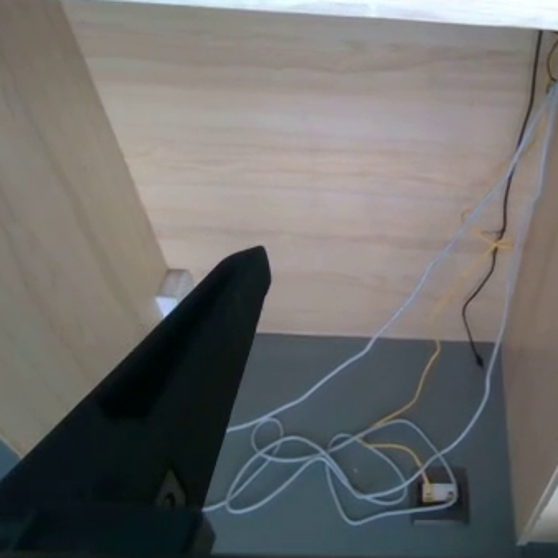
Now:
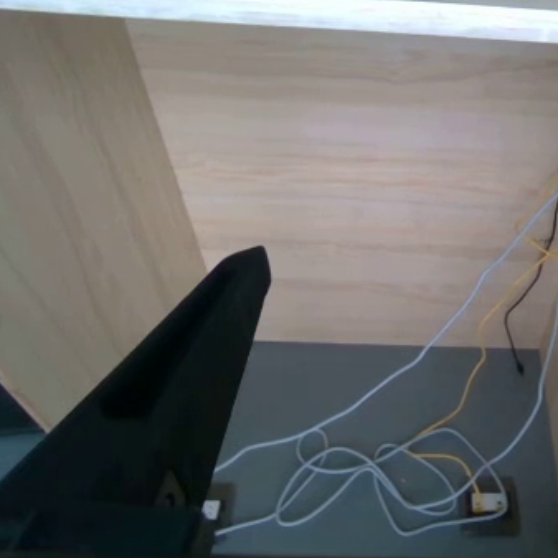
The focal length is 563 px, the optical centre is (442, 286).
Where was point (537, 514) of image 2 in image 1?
[487, 505]
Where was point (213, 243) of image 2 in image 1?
[168, 233]
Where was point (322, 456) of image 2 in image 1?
[276, 445]
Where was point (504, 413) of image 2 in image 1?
[460, 405]
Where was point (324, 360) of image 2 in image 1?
[284, 351]
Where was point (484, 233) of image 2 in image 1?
[436, 225]
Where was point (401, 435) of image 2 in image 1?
[357, 425]
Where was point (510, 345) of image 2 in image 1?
[468, 338]
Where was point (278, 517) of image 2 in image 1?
[228, 505]
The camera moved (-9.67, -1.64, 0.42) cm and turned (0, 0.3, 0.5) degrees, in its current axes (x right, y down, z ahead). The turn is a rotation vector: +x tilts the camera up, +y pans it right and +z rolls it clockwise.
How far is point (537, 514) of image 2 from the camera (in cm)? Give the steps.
In image 1: (487, 505)
Lens distortion: small
Corrected for the turn = (487, 505) rotated by (0, -0.3, -0.5) degrees = (486, 505)
Disparity in x = 486 − 537 = -51 px
Pixels from centre = 486 − 442 = 44 px
Depth = (focal length × move right − pixels from centre × move ahead) / disparity = (563 × (-9.67) − 44 × 0.42) / (-51) = (-5444.21 − 18.48) / (-51) = -5462.69 / (-51) = 107.1 cm
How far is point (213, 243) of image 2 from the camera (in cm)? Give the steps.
In image 1: (168, 233)
Lens distortion: small
Corrected for the turn = (168, 233) rotated by (0, -0.3, -0.5) degrees = (164, 235)
Disparity in x = 164 − 213 = -49 px
Pixels from centre = 164 − 442 = -278 px
Depth = (focal length × move right − pixels from centre × move ahead) / disparity = (563 × (-9.67) − (-278) × 0.42) / (-49) = (-5444.21 − (-116.76)) / (-49) = -5327.45 / (-49) = 108.7 cm
